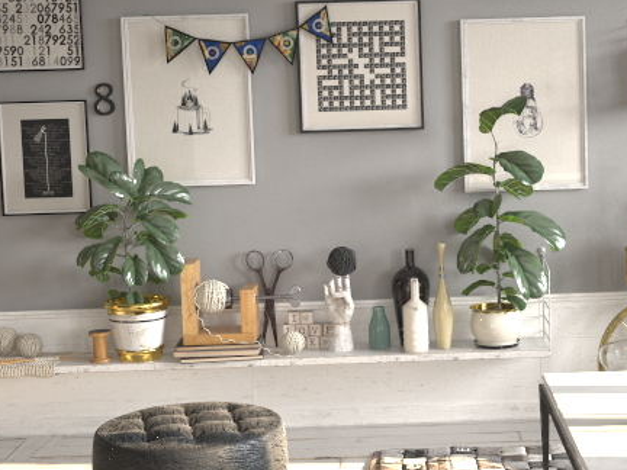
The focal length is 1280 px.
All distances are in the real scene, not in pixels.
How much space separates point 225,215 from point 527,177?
1448mm

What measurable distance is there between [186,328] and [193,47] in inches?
50.9

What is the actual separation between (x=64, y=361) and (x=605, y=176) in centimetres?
264

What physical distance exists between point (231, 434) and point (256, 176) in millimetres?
1632

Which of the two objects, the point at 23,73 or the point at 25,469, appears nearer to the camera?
the point at 25,469

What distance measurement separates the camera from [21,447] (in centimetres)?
605

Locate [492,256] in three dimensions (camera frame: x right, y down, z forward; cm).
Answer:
(85, 10, 602)

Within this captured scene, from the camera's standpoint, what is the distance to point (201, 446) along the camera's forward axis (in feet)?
15.4

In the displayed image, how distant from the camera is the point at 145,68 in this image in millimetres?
6007

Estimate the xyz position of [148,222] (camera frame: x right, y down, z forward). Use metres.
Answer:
(-0.72, -0.06, 5.74)

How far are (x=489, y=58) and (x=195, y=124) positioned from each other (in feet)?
4.59

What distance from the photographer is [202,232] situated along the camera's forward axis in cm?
610

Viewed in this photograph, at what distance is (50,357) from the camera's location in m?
6.00

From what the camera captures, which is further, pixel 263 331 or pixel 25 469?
pixel 263 331

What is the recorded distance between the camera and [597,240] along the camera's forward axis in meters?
5.97

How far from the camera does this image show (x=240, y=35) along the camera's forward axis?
5959 mm

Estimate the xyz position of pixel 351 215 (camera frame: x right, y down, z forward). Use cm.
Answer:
(18, -9, 604)

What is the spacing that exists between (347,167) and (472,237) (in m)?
0.69

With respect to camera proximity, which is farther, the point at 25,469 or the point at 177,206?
the point at 177,206

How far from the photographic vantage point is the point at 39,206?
6123 mm

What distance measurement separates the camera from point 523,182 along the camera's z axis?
5553 millimetres
